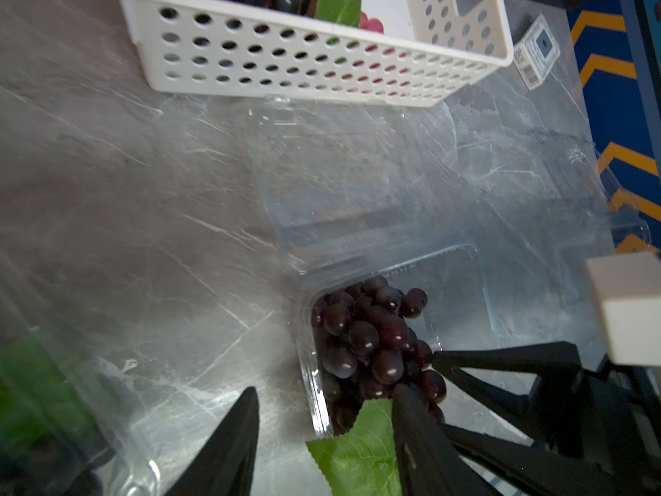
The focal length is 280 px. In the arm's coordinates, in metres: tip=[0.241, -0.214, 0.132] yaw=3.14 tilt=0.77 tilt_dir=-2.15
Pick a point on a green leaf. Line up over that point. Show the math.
Green leaf: at (357, 459)
Where the gripper would land: (251, 344)
Offset right in the image ≈ 0.046 m
Offset up in the image ≈ -0.052 m
Image right, in the arm's axes = (cos(yaw), sin(yaw)) = (cos(3.14), sin(3.14)) = (-1.000, 0.002)
Image up, in the arm's axes = (-sin(yaw), cos(yaw)) = (-0.002, -1.000)
Move = offset right × image right + offset up × image up = 0.046 × (-1.000, 0.002) + (-0.052) × (-0.002, -1.000) = (-0.046, 0.052) m
Target = tip + move = (0.241, -0.214) + (-0.046, 0.052) = (0.195, -0.162) m
Length of the move = √((-0.046)² + 0.052²) = 0.069 m
Already lined up (within 0.02 m)? 0.069 ≥ 0.02, so no
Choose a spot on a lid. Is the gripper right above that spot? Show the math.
Lid: at (346, 164)
Where the gripper would land: (251, 344)
Offset right in the image ≈ 0.078 m
Offset up in the image ≈ 0.140 m
Image right, in the arm's axes = (cos(yaw), sin(yaw)) = (cos(3.14), sin(3.14)) = (-1.000, 0.002)
Image up, in the arm's axes = (-sin(yaw), cos(yaw)) = (-0.002, -1.000)
Move = offset right × image right + offset up × image up = 0.078 × (-1.000, 0.002) + 0.140 × (-0.002, -1.000) = (-0.078, -0.140) m
Target = tip + move = (0.241, -0.214) + (-0.078, -0.140) = (0.163, -0.354) m
Length of the move = √((-0.078)² + (-0.140)²) = 0.160 m
Lined up (within 0.02 m)? 0.160 ≥ 0.02, so no
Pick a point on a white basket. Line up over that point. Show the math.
White basket: at (214, 47)
Where the gripper would land: (251, 344)
Offset right in the image ≈ -0.038 m
Offset up in the image ≈ 0.160 m
Image right, in the arm's axes = (cos(yaw), sin(yaw)) = (cos(3.14), sin(3.14)) = (-1.000, 0.002)
Image up, in the arm's axes = (-sin(yaw), cos(yaw)) = (-0.002, -1.000)
Move = offset right × image right + offset up × image up = -0.038 × (-1.000, 0.002) + 0.160 × (-0.002, -1.000) = (0.038, -0.160) m
Target = tip + move = (0.241, -0.214) + (0.038, -0.160) = (0.279, -0.374) m
Length of the move = √(0.038² + (-0.160)²) = 0.164 m
Already lined up (within 0.02 m)? 0.164 ≥ 0.02, so no
